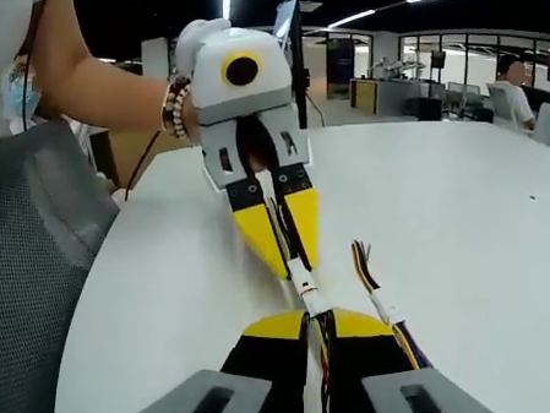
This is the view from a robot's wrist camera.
between the point at column 158, row 346 and the point at column 246, row 10 which is further from camera
a: the point at column 158, row 346 b: the point at column 246, row 10
b
what is distance of the point at column 237, row 60 to the camera
a: 8.5 cm b: 15.0 cm
b
Say whether the point at column 320, row 174 is located less than 18 cm from the camera that shot this.
a: No b: Yes
a
How far off is the point at column 467, row 297 from the point at column 370, row 43?
a: 662.7 cm b: 302.9 cm c: 1450.1 cm d: 3172.9 cm
a
The point at column 467, row 297 — depth?
a: 14.9 cm b: 10.5 cm
a
In terms of depth, which comes first from the camera: the point at column 370, row 43 or the point at column 346, row 199?
a: the point at column 370, row 43 b: the point at column 346, row 199
b
Between the point at column 246, row 10 and the point at column 320, row 174, how far is it?
a: 348.1 cm b: 578.3 cm
b
